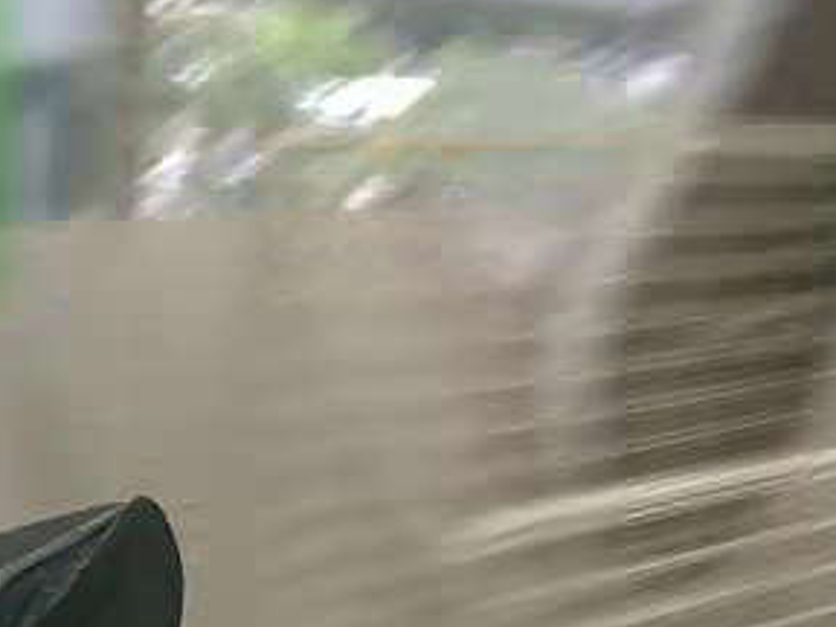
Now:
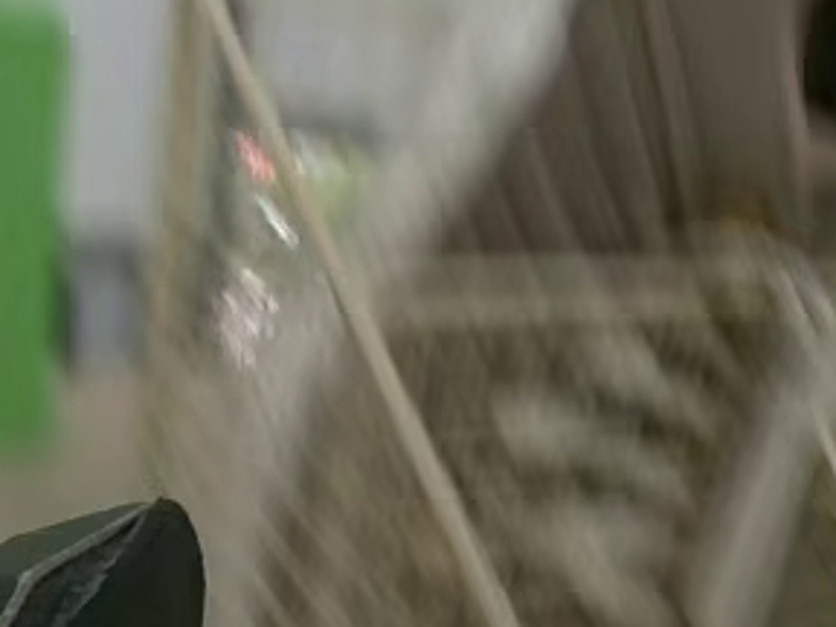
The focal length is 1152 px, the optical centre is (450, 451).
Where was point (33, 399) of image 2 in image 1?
out of view
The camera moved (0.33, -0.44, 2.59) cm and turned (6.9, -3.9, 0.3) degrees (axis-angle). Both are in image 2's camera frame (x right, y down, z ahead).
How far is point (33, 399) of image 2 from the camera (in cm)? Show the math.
Match in image 1: out of view, so can't triangulate
Estimated depth ≈ 44.6 cm
